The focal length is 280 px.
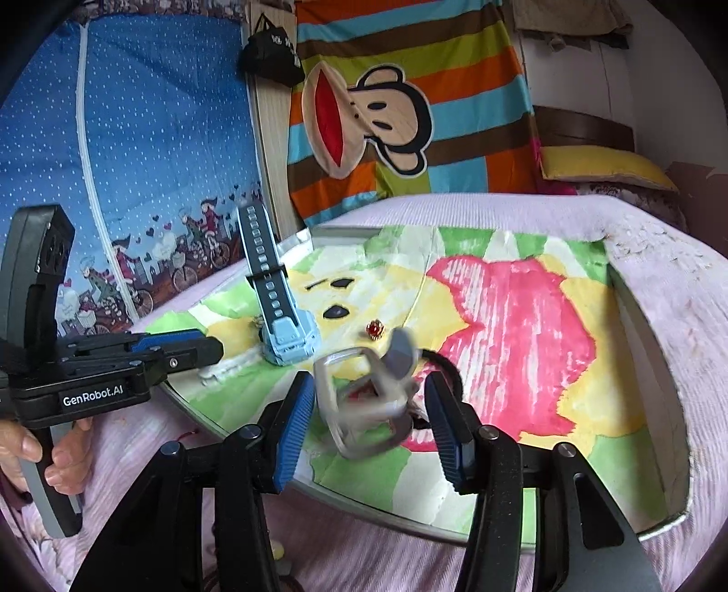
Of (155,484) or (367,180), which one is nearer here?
(155,484)

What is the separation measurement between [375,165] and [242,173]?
0.592 meters

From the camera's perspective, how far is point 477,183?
1.163 meters

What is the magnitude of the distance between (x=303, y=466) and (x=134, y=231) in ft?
2.839

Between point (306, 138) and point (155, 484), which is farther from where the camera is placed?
point (306, 138)

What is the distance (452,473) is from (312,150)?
145.4 cm

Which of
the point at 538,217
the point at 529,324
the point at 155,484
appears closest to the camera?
the point at 155,484

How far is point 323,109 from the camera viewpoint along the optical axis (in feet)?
3.809

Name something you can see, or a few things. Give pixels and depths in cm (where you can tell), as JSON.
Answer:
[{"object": "black hair tie", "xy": [448, 371]}, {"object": "red stud", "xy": [376, 328], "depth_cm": 19.8}]

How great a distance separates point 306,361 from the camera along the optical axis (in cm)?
19.0

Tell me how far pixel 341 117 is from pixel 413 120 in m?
0.366

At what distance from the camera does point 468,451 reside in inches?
2.68

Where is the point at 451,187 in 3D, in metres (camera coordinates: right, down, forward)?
(0.412, -0.578, 1.225)

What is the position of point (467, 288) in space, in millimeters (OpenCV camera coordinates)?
(89, -17, 234)

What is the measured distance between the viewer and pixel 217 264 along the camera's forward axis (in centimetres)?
92.7

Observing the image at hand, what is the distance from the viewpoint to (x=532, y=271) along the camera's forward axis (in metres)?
0.220

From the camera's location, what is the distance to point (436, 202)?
16.62 inches

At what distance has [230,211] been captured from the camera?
935 millimetres
